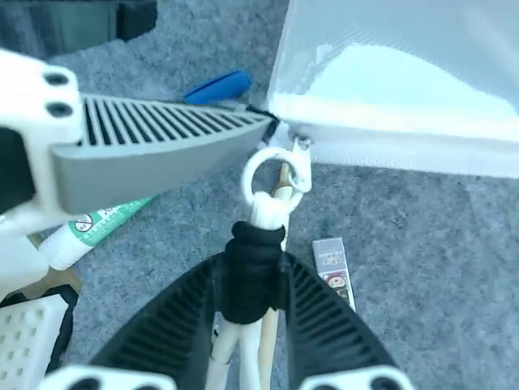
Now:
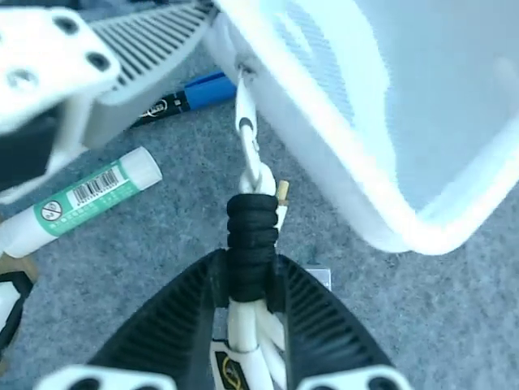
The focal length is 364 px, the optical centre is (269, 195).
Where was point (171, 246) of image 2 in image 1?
[193, 241]
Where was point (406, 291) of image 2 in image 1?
[420, 249]
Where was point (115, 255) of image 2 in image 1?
[146, 257]
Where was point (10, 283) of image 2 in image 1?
[59, 295]
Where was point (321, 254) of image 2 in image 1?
[331, 227]
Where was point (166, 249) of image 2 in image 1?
[189, 243]
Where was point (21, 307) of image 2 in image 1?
[71, 315]
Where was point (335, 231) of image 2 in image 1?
[341, 202]
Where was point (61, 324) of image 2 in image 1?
[108, 326]
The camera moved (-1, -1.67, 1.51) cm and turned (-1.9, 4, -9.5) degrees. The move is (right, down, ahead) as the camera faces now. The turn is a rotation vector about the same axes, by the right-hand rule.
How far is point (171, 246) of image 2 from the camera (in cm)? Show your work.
In image 1: (193, 241)
Lens distortion: small
Corrected for the turn = (193, 241) rotated by (1.9, -4, 9.5) degrees = (161, 214)
Parallax in y = 214 - 246 = -32 px
Pixels from centre = 214 - 195 = 19 px
Depth = (focal length · move down - pixels from centre · move ahead) / parallax = (364 · (-1.67) - 19 · 1.51) / (-32) = (-607.88 - 28.69) / (-32) = -636.57 / (-32) = 19.9 cm
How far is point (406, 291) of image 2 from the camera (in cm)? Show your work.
In image 1: (420, 249)
Lens distortion: small
Corrected for the turn = (420, 249) rotated by (1.9, -4, 9.5) degrees = (381, 257)
Parallax in y = 257 - 291 = -34 px
Pixels from centre = 257 - 195 = 62 px
Depth = (focal length · move down - pixels from centre · move ahead) / parallax = (364 · (-1.67) - 62 · 1.51) / (-34) = (-607.88 - 93.62) / (-34) = -701.5 / (-34) = 20.6 cm
